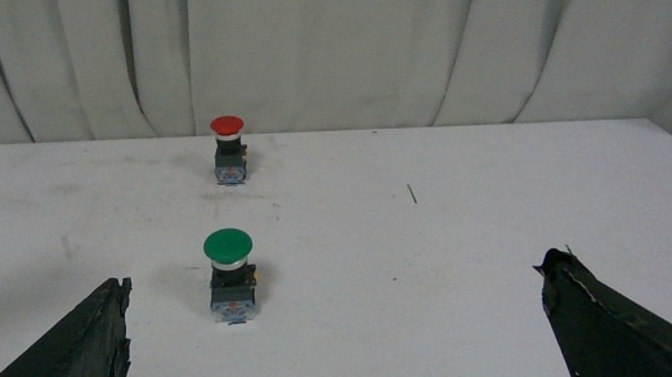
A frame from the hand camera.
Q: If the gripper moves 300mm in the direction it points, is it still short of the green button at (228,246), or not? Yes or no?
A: No.
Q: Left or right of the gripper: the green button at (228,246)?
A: The lateral correction needed for the green button at (228,246) is to the left.
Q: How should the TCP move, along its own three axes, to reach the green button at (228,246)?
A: The TCP reaches the green button at (228,246) after a tool-frame translation of 45mm to the left, 185mm down and 239mm forward.
